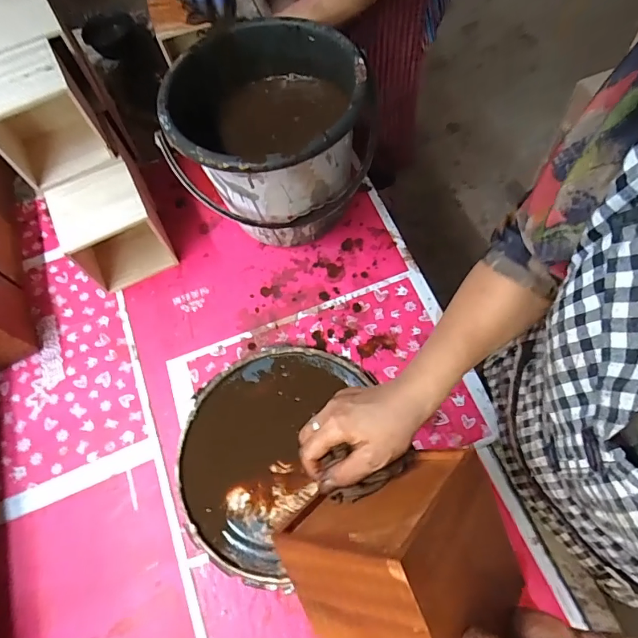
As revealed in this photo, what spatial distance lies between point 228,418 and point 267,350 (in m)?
0.110

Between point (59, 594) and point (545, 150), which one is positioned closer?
point (59, 594)

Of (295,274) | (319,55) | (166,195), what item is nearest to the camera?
(319,55)

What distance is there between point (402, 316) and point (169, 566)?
45.4cm

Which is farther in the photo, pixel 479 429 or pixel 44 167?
pixel 44 167

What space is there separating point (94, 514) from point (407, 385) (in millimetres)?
471

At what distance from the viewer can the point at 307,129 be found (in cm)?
64.5

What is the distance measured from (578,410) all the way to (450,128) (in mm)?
1650

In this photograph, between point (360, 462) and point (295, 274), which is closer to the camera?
point (360, 462)

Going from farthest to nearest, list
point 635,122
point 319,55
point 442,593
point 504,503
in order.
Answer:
point 319,55 → point 504,503 → point 442,593 → point 635,122

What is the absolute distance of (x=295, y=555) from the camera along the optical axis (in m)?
0.334

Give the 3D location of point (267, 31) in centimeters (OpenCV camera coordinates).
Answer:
(-7.1, -39.4, 60.1)

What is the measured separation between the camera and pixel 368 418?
36.3cm

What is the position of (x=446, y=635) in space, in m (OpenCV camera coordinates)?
(0.082, 0.204, 0.281)

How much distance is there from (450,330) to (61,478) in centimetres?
55.7

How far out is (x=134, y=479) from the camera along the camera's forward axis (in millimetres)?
604

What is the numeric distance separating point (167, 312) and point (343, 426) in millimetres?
448

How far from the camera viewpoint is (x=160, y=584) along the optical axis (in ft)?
1.793

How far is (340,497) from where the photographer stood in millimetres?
370

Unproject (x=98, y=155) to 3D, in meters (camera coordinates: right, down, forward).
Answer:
(-0.330, -0.245, 0.668)

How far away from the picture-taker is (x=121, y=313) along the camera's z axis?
2.339 feet

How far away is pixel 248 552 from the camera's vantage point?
0.543 m

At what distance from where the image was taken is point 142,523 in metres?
0.581
